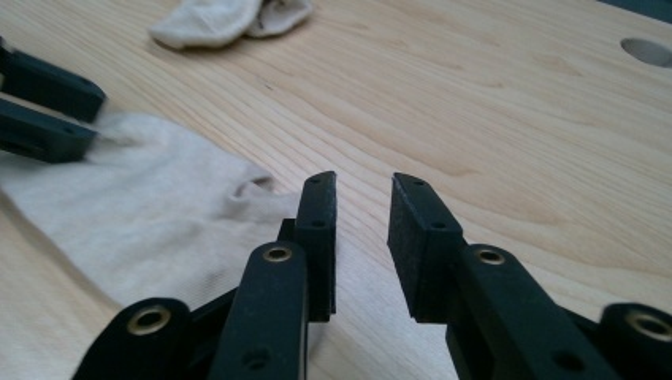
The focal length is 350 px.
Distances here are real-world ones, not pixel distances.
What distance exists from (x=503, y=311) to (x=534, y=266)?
12.4 centimetres

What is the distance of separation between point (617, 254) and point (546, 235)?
0.04 m

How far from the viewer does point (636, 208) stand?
7.39 inches

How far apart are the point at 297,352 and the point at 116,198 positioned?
151 millimetres

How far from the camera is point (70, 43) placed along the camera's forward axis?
236 millimetres

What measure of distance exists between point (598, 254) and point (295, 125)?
171mm

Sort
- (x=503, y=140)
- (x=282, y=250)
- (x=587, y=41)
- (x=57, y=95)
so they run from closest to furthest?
(x=282, y=250) < (x=57, y=95) < (x=503, y=140) < (x=587, y=41)

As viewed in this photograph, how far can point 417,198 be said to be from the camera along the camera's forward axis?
8.8cm

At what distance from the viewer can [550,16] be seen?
33.1 cm

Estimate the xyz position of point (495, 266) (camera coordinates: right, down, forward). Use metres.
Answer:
(0.031, 0.015, 0.067)

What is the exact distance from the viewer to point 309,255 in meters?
0.08

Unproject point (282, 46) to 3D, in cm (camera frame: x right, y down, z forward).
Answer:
(-3.9, -10.7, 25.6)

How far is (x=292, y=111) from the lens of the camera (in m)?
0.21

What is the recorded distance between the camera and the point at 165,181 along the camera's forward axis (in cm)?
17.1

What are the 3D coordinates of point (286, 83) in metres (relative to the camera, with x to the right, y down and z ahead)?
(-0.033, -0.071, 0.229)

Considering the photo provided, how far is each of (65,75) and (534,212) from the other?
9.83 inches

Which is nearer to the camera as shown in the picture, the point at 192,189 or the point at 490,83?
the point at 192,189

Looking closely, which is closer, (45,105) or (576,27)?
(45,105)

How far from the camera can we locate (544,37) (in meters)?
0.30

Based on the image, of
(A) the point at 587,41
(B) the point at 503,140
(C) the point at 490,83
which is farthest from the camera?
(A) the point at 587,41

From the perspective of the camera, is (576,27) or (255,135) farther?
(576,27)

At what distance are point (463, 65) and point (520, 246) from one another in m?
0.16

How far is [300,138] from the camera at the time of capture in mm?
198
